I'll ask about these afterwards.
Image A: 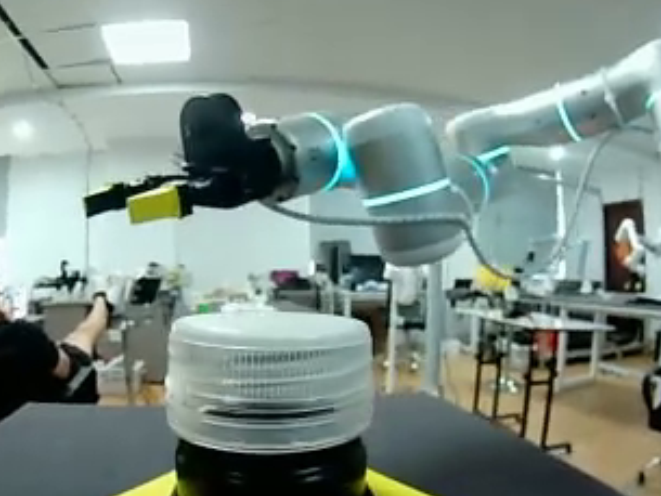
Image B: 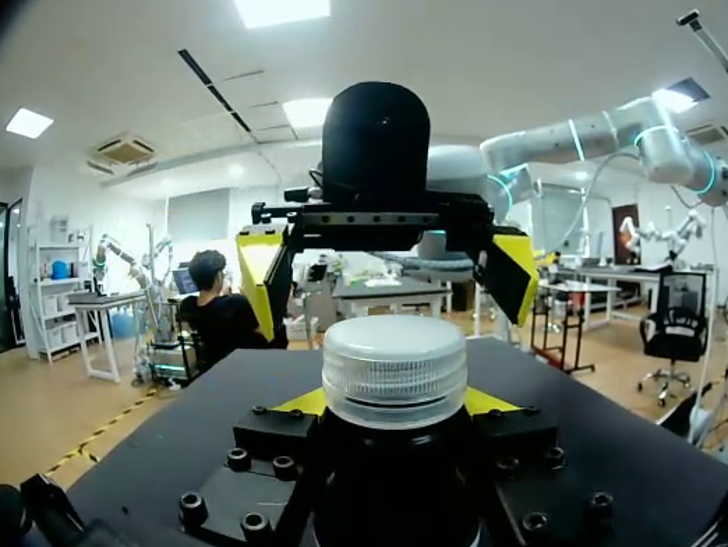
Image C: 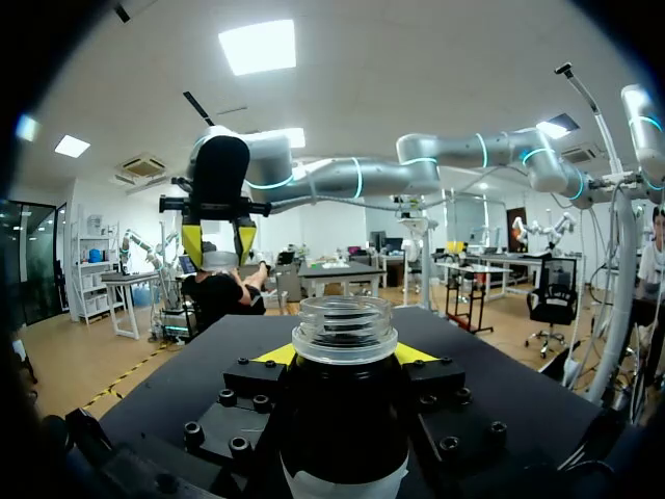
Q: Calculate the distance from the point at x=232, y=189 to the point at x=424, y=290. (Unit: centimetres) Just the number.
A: 242
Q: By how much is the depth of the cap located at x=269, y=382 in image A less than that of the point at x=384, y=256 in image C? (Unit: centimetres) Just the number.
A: 412
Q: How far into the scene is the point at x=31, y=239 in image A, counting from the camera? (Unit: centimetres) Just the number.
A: 408
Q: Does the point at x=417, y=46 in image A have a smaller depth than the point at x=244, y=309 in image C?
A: no
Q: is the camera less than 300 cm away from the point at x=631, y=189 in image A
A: no
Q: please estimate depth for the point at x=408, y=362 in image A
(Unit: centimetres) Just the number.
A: 398
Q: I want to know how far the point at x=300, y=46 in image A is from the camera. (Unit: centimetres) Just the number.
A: 292
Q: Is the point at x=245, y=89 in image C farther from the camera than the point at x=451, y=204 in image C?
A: no
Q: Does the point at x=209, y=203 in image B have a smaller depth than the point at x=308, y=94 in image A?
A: no
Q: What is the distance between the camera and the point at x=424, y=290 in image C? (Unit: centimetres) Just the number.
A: 236
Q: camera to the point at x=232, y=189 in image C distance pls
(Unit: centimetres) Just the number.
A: 24
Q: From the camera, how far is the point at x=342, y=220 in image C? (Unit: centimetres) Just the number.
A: 450
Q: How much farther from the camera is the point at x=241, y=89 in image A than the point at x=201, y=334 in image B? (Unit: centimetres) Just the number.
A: 190
